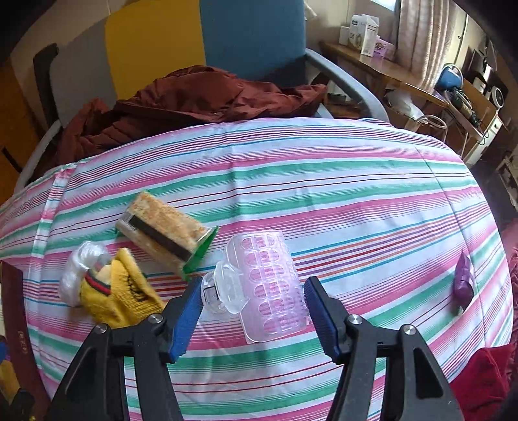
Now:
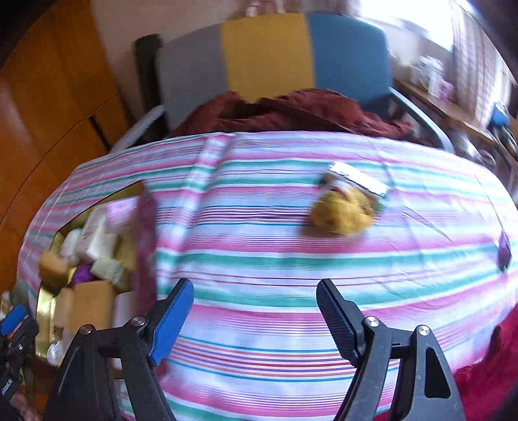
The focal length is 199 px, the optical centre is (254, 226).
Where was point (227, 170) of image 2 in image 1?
[54, 228]
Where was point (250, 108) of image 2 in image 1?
[106, 116]
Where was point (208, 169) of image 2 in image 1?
[47, 225]
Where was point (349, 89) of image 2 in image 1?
[249, 58]
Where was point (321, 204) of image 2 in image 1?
[83, 299]
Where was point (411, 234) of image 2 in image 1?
hidden
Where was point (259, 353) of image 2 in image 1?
out of view
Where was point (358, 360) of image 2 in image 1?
on the gripper
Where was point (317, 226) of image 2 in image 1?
hidden
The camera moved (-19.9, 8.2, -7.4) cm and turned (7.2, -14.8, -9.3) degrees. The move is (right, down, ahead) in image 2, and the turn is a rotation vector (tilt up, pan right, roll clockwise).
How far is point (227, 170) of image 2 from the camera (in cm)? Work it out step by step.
Match in image 1: (54, 228)
Lens distortion: too large to triangulate
Estimated depth ≈ 33.2 cm
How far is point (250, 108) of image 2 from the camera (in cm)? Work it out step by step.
Match in image 1: (106, 116)
Lens distortion: too large to triangulate
Estimated depth ≈ 49.2 cm
